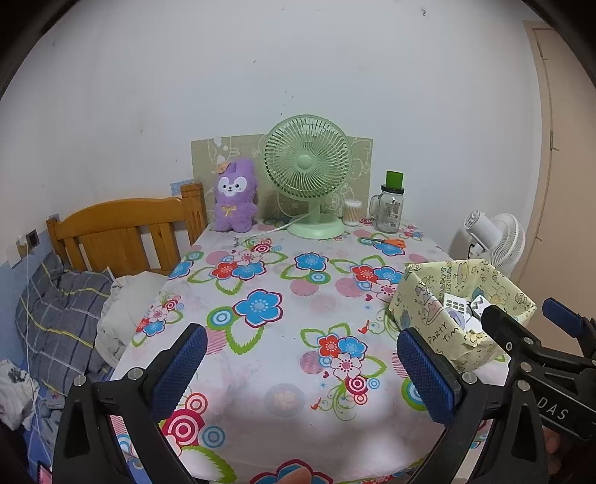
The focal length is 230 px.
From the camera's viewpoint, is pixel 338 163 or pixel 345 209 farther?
pixel 345 209

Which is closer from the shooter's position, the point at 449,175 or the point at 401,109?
the point at 401,109

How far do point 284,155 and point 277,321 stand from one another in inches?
14.31

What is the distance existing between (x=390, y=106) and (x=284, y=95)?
1.145ft

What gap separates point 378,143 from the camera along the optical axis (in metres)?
0.662

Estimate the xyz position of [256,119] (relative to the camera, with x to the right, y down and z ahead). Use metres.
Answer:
(-0.137, -0.436, 0.605)

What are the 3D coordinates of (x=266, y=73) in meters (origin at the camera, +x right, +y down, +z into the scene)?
(-0.106, -0.575, 0.529)

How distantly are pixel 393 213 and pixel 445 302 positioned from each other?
39.1 centimetres

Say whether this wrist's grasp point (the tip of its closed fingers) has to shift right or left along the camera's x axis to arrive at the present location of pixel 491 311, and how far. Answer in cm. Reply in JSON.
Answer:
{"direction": "right", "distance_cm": 12.4}

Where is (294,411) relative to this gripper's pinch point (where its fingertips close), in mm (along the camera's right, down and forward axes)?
(-6, 137, 88)

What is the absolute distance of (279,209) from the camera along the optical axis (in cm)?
75.4

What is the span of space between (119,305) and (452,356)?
2.179ft

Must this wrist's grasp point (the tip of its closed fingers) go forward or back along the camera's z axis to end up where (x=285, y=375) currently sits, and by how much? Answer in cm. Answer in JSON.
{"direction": "forward", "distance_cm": 13.2}

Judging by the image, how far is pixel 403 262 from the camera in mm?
511

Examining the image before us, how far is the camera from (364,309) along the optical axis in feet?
1.224

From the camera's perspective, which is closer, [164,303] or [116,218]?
[164,303]

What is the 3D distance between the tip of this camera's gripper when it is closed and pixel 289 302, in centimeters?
26.2

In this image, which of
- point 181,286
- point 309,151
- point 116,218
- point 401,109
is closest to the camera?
point 181,286

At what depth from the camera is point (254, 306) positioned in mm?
378

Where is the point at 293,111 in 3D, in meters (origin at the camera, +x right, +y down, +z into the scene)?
(-0.021, -0.459, 0.601)

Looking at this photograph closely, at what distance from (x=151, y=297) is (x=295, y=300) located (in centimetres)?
37.8

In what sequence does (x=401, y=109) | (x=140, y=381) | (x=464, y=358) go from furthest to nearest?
(x=401, y=109) > (x=464, y=358) > (x=140, y=381)

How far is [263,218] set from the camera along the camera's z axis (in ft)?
2.499

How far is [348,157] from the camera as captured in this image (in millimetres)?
488

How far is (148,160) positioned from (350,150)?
2.202 ft

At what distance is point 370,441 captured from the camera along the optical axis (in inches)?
7.06

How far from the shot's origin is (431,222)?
0.809 meters
